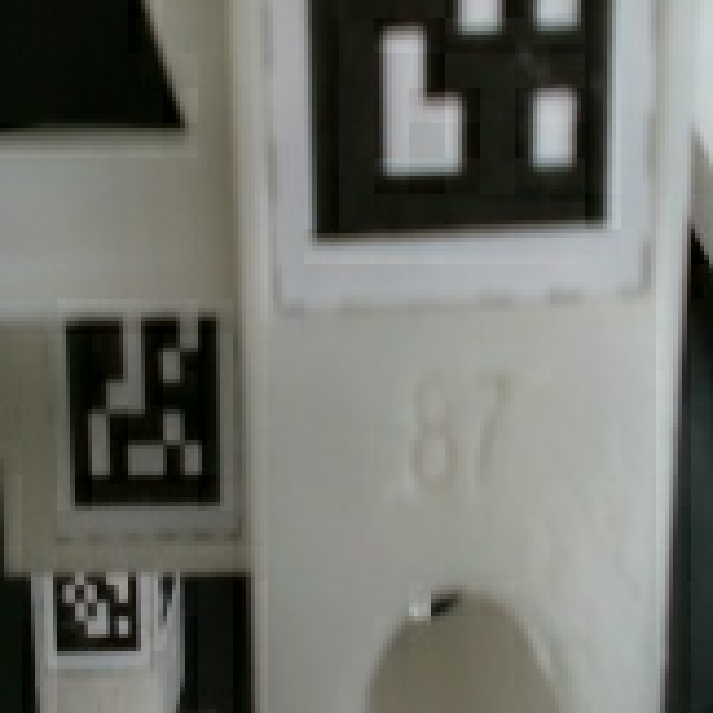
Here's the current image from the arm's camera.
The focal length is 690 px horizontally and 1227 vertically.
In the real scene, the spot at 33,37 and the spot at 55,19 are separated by 0.6 centimeters, point to point.
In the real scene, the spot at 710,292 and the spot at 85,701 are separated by 18.0 centimeters, point to point.
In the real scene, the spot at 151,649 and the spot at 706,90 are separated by 15.4 centimeters, point to point.
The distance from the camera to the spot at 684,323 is 19.7 centimeters.
